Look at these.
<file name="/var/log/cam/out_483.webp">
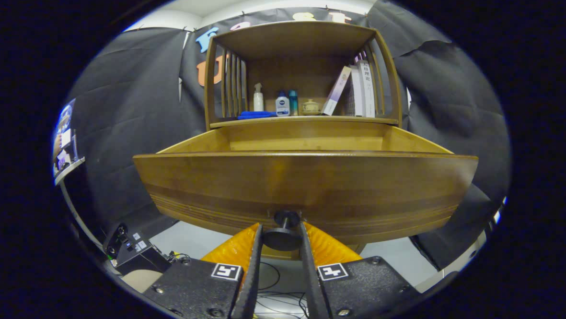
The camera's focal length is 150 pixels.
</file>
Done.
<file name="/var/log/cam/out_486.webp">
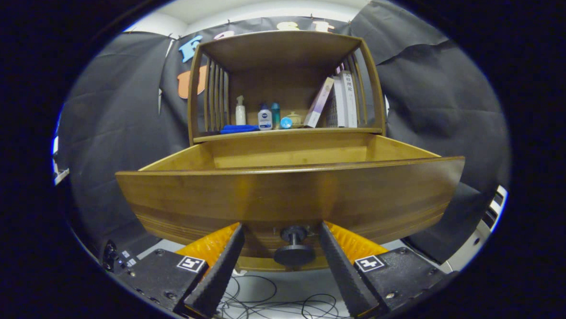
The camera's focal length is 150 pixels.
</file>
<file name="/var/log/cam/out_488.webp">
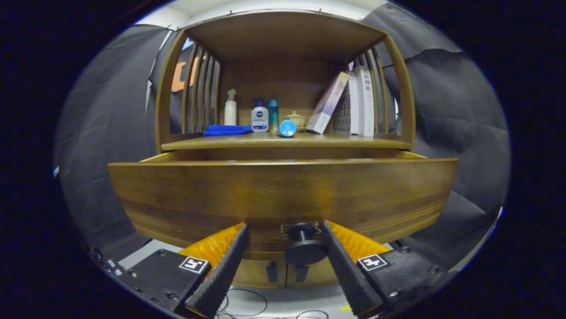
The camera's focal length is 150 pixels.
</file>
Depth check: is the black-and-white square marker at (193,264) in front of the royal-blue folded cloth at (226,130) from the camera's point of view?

Yes.

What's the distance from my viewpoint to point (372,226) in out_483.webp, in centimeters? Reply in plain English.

The camera is 15.4cm from point (372,226) in out_483.webp.

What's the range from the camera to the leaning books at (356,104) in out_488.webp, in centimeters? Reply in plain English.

I'd say 40.7cm.

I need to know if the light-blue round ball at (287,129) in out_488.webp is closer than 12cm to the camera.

No.

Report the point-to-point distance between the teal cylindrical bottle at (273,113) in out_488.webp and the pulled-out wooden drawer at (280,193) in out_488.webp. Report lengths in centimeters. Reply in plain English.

My estimate is 46.7cm.

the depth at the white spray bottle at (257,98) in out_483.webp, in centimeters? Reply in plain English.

That's 64.1cm.

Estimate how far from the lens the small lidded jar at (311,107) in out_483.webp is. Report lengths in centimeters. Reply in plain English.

59.2cm or so.

